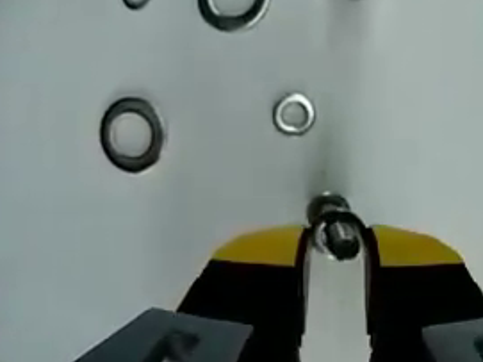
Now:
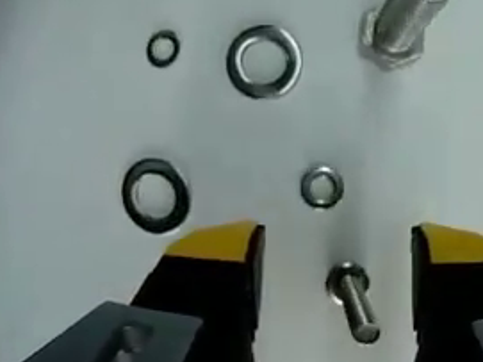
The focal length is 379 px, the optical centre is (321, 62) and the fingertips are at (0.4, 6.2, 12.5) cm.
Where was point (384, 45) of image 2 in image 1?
out of view
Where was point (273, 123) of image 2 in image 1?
[243, 54]
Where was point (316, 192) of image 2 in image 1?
[289, 120]
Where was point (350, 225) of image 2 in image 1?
[323, 153]
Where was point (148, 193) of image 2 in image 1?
[125, 132]
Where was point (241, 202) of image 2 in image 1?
[216, 136]
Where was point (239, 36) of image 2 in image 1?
out of view
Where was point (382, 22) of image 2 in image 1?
out of view
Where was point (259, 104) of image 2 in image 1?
[229, 36]
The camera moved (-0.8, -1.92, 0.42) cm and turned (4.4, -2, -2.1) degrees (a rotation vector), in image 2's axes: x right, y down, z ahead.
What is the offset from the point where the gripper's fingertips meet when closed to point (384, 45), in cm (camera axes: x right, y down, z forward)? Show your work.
Same point in image 1: out of view, so can't triangulate
Depth by eye ≈ 16.5 cm
Right of the camera = (x − centre x) × depth ÷ focal length = (384 − 321) × 16.5 ÷ 379 = 2.7 cm
Down from the camera = (y − centre y) × depth ÷ focal length = (45 − 62) × 16.5 ÷ 379 = -0.7 cm
From the fingertips = (right, down, depth) − fingertips = (2.7, -0.7, 16.5) − (0.4, 6.2, 12.5) = (2.3, -6.9, 4.0) cm
Would the fingertips close on that exact spot? no
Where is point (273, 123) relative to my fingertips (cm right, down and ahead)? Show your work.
Same point in image 1: (243, 54)
Lens distortion: small
With the camera's turn undone = (243, 54) rotated by (-4.4, 2, 2.1) degrees = (256, 80)
Disparity in y = 80 − 123 = -43 px
Pixels from centre = 80 − 62 = 18 px
Depth = (focal length × move down − pixels from centre × move ahead) ÷ disparity = (379 × (-1.92) − 18 × 0.42) ÷ (-43) = (-727.68 − 7.56) ÷ (-43) = -735.24 ÷ (-43) = 17.1 cm
Right of the camera = (x − centre x) × depth ÷ focal length = (273 − 321) × 17.1 ÷ 379 = -2.2 cm
Down from the camera = (y − centre y) × depth ÷ focal length = (123 − 62) × 17.1 ÷ 379 = 2.8 cm
From the fingertips = (right, down, depth) − fingertips = (-2.2, 2.8, 17.1) − (0.4, 6.2, 12.5) = (-2.6, -3.4, 4.6) cm
Would the fingertips close on that exact spot? no
